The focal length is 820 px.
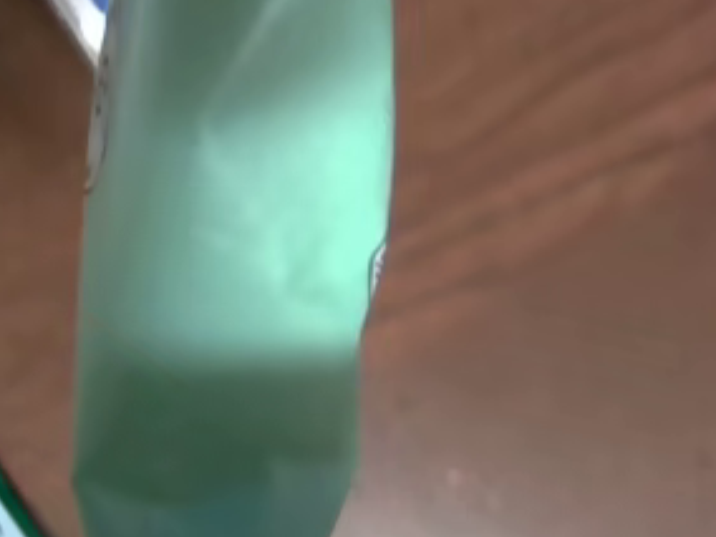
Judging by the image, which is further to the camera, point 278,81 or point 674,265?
point 674,265

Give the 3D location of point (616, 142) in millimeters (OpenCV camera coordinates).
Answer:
(101, -51, 356)

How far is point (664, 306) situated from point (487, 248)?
0.243ft

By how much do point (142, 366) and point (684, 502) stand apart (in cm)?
33.2

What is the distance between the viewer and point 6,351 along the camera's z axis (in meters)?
0.300

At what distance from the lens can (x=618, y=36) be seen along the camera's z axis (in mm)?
360

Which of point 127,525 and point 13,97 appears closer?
point 127,525

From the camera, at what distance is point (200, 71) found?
62mm

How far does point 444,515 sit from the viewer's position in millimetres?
330

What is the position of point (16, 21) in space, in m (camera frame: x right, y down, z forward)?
(-0.136, -0.100, 0.310)

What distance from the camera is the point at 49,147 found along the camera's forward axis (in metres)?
0.309

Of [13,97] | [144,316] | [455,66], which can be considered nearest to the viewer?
[144,316]

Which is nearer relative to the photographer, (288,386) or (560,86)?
(288,386)

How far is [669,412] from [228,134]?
324 mm

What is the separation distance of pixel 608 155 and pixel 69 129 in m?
0.217

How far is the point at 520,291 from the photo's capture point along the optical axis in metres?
0.343

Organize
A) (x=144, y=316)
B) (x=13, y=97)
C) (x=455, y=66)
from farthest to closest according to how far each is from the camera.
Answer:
(x=455, y=66) → (x=13, y=97) → (x=144, y=316)

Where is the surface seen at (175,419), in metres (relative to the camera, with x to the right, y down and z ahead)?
(-0.014, 0.012, 0.062)

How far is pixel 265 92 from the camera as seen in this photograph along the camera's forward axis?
0.063 metres

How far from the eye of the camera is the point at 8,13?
309mm

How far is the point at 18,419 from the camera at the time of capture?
0.299 metres

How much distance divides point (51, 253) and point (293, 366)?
0.268 m

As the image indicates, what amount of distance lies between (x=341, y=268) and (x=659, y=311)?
0.311m
